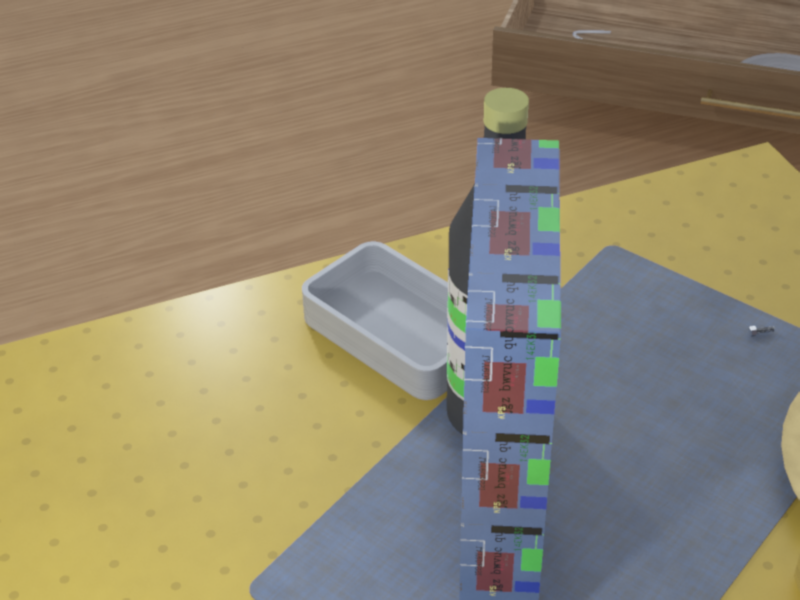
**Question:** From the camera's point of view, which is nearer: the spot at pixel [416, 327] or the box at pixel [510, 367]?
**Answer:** The box at pixel [510, 367]

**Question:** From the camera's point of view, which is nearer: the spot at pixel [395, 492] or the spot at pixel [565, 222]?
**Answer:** The spot at pixel [395, 492]

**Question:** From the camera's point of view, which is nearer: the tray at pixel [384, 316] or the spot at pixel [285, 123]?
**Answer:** The tray at pixel [384, 316]

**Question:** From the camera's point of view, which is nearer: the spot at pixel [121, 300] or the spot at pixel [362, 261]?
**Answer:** The spot at pixel [362, 261]

